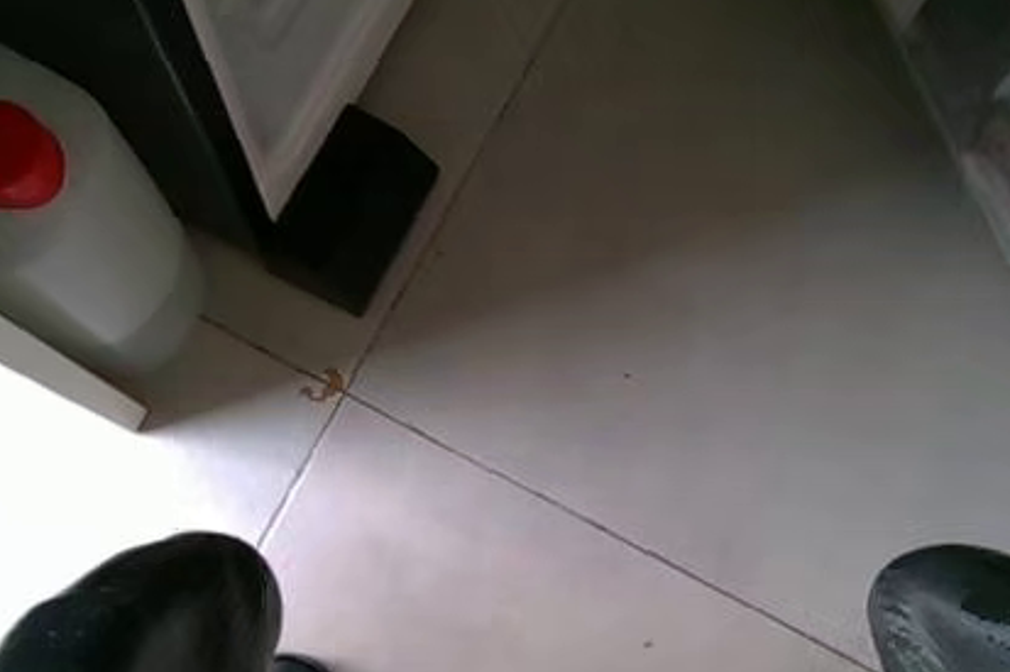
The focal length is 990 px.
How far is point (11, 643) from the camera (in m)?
0.07
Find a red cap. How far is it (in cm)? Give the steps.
Location: (6, 152)
Edge pixels: (4, 101), (4, 208)
Size in pixels = 208 - 101 = 107 px
Physical size ≈ 4.3 cm
Distance from the camera = focal length · physical size / size in pixels = 990 · 4.3 / 107 = 39.8 cm
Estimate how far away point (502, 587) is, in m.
0.62
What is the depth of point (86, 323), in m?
0.51
